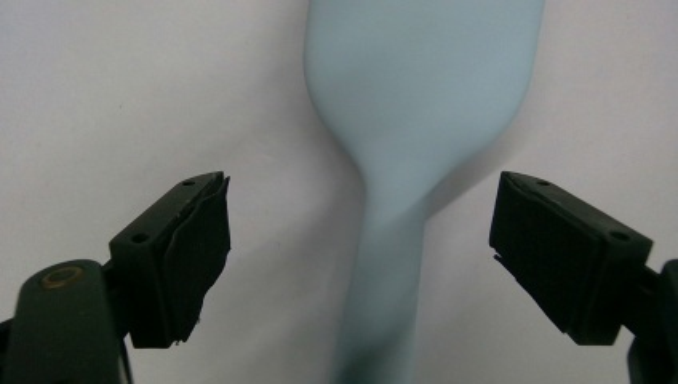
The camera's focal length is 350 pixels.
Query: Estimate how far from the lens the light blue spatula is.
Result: 10.4 centimeters.
